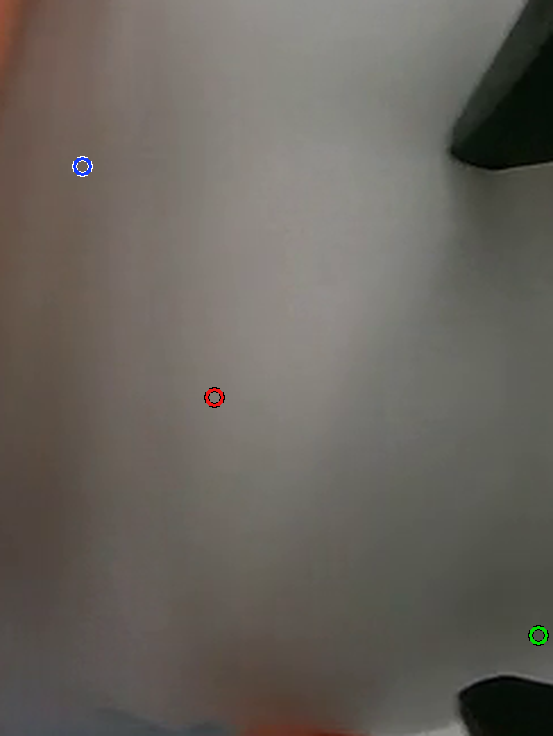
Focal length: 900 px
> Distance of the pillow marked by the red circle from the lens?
0.148 m
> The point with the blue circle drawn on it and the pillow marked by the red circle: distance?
0.043 m
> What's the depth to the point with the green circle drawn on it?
0.159 m
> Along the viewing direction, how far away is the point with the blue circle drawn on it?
0.149 m
